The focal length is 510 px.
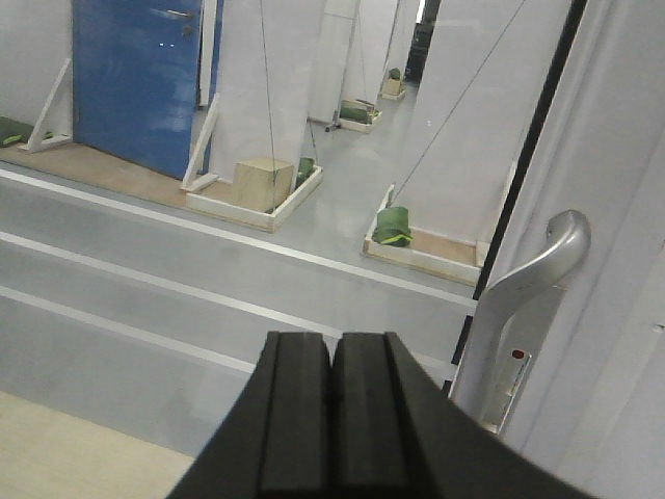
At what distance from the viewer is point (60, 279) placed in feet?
1.618

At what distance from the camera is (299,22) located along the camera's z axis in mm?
380

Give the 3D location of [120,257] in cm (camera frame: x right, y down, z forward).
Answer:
(-19.3, 2.3, 47.1)

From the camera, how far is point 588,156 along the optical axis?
1.184ft

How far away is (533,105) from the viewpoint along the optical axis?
39.9 cm

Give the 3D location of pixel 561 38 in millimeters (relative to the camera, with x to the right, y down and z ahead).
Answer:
(163, -138, 370)

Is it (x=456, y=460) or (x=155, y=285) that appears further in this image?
(x=155, y=285)

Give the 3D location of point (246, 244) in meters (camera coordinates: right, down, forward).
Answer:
(-0.073, 0.011, 0.438)

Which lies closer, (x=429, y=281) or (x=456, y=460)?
(x=456, y=460)

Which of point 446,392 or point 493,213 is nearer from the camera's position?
point 493,213

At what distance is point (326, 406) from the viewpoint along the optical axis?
0.300 feet

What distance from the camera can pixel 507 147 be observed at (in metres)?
0.421

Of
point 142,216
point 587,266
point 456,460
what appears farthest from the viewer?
point 142,216

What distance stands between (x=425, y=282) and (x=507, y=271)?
8.6 centimetres

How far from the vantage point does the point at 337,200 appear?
1.352ft

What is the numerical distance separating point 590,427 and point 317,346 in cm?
40.1

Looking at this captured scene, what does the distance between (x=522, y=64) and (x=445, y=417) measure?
386 millimetres

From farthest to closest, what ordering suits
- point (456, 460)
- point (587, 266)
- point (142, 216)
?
1. point (142, 216)
2. point (587, 266)
3. point (456, 460)

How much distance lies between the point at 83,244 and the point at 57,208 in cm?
3.9

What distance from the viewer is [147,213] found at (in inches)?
17.82

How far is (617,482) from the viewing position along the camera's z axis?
431 mm

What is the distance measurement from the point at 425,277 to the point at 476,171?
103mm

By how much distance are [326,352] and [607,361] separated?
14.55 inches
